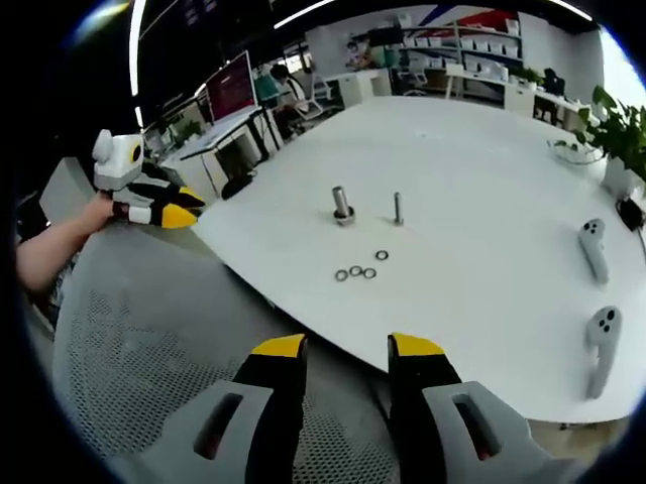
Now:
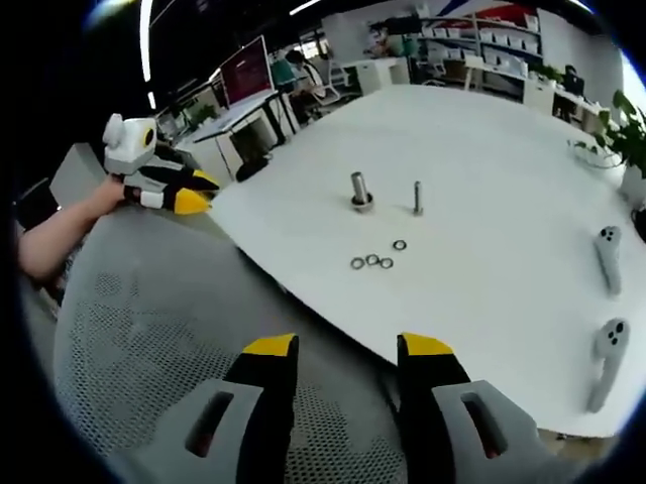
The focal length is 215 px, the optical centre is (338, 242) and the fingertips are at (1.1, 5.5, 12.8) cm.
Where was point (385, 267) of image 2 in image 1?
[368, 277]
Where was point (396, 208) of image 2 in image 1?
[377, 219]
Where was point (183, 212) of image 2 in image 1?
[170, 226]
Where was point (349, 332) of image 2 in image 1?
[338, 343]
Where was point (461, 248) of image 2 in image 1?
[443, 255]
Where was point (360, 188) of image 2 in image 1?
[342, 201]
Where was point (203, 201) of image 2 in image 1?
[190, 215]
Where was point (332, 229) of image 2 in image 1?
[316, 243]
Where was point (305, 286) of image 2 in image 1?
[291, 301]
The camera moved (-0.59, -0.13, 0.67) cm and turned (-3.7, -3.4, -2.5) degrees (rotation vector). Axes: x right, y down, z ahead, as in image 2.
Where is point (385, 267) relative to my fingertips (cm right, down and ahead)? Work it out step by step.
Match in image 1: (368, 277)
Lens distortion: small
Corrected for the turn = (368, 277) rotated by (3.7, 3.4, 2.5) degrees = (380, 265)
Disparity in x = 380 − 385 = -5 px, too small to triangulate
Depth ≈ 27.9 cm
Right of the camera = (x − centre x) × depth ÷ focal length = (385 − 338) × 27.9 ÷ 215 = 6.1 cm
Down from the camera = (y − centre y) × depth ÷ focal length = (267 − 242) × 27.9 ÷ 215 = 3.2 cm
From the fingertips = (right, down, depth) − fingertips = (6.1, 3.2, 27.9) − (1.1, 5.5, 12.8) = (5.0, -2.3, 15.1) cm
Between the fingers? no
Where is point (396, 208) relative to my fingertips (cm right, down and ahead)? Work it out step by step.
Match in image 1: (377, 219)
Lens distortion: small
Corrected for the turn = (377, 219) rotated by (3.7, 3.4, 2.5) degrees = (392, 207)
Disparity in x = 392 − 396 = -4 px, too small to triangulate
Depth ≈ 34.1 cm
Right of the camera ≈ 9.5 cm
Down from the camera ≈ -5.7 cm
From the fingertips = (right, down, depth) − fingertips = (9.5, -5.7, 34.1) − (1.1, 5.5, 12.8) = (8.4, -11.2, 21.3) cm
Between the fingers? no
